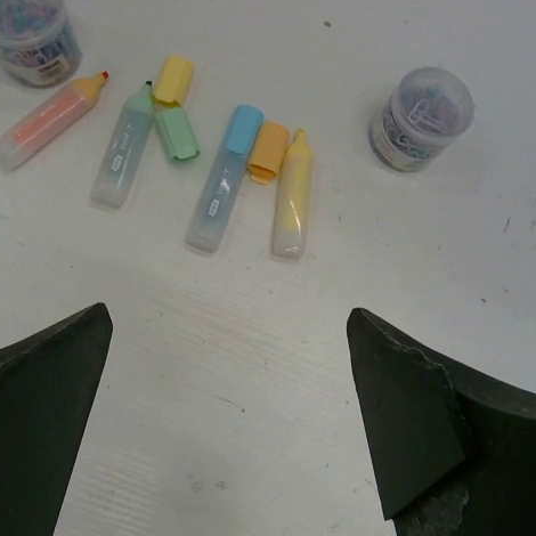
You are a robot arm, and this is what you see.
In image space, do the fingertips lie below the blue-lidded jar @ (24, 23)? Yes
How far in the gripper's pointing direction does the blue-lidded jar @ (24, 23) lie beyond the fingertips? 23.7 centimeters
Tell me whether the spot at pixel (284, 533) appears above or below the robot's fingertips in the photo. Below
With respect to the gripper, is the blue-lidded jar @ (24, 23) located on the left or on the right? Left
